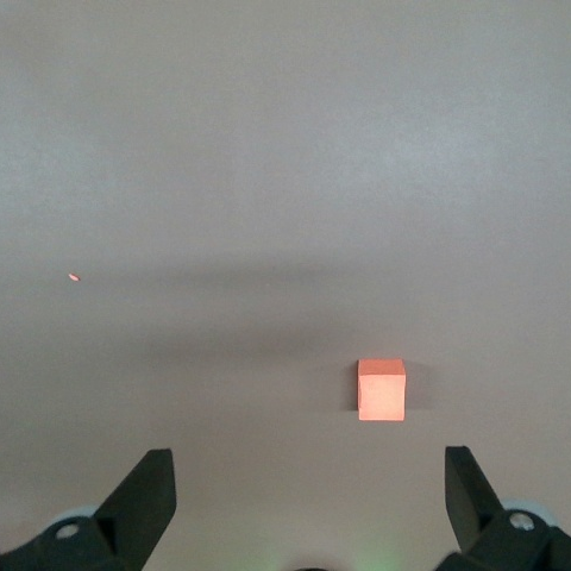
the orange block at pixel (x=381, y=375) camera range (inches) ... 23.2
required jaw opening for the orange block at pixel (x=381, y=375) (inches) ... 2.3
